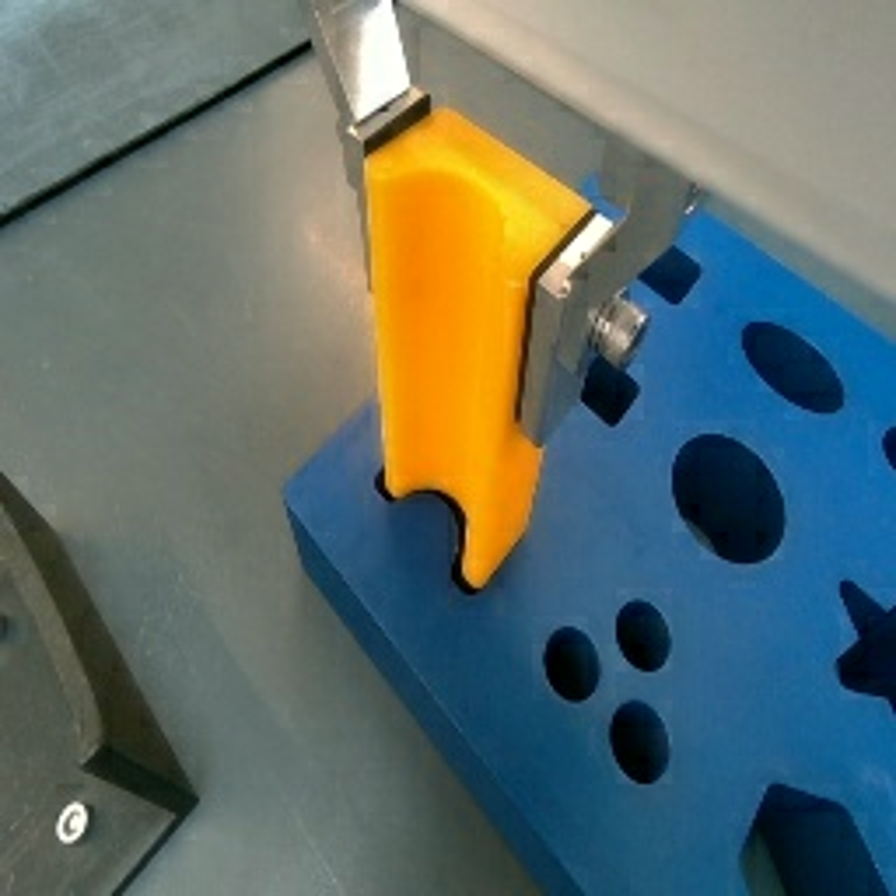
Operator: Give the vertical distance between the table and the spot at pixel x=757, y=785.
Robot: It's 49mm up.
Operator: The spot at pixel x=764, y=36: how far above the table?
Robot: It's 194mm up.
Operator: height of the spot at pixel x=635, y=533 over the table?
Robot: Its height is 49mm.
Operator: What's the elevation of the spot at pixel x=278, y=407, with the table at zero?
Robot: It's 0mm up.
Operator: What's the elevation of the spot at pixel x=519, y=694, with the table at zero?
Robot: It's 49mm up.
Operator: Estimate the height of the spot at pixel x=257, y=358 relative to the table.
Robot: Its height is 0mm.
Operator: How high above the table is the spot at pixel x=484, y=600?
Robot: Its height is 49mm.
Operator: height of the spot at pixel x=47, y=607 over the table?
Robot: It's 56mm up.
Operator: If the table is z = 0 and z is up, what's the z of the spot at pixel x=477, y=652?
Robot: It's 49mm up.
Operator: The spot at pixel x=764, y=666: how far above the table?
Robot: Its height is 49mm.
